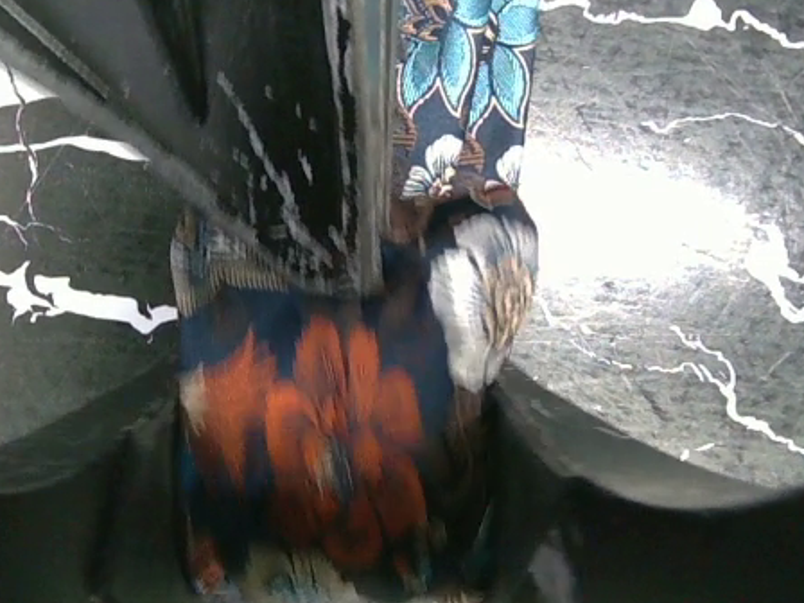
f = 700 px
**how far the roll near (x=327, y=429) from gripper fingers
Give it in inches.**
It's 2.0 inches.

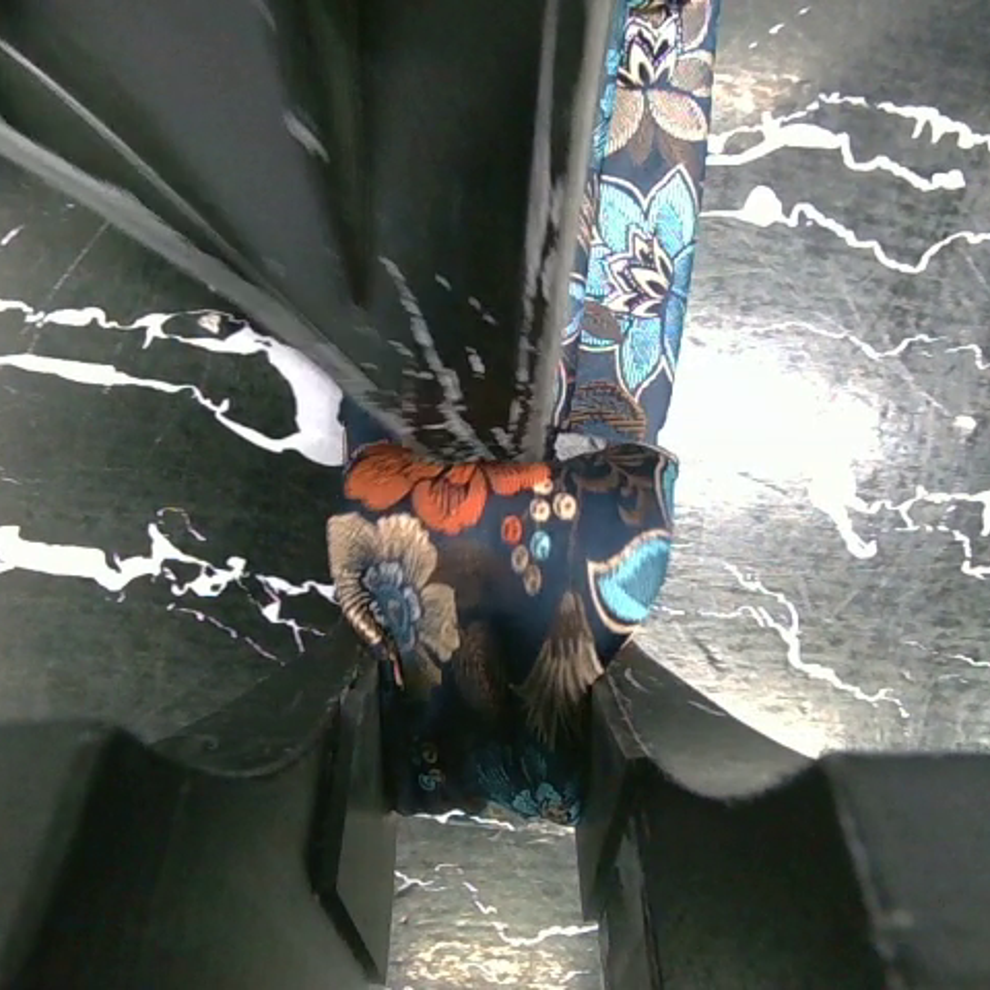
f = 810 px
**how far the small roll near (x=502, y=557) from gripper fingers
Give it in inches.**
It's 2.2 inches.

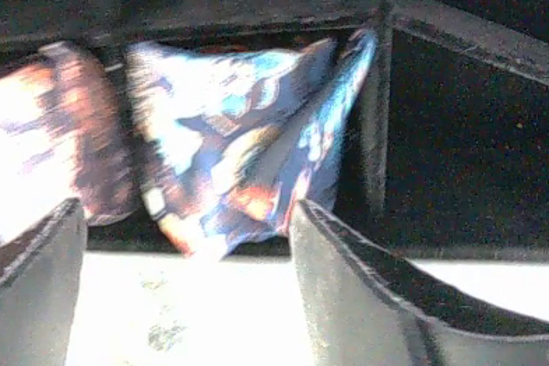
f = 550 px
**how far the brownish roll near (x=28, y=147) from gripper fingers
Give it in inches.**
It's 2.4 inches.

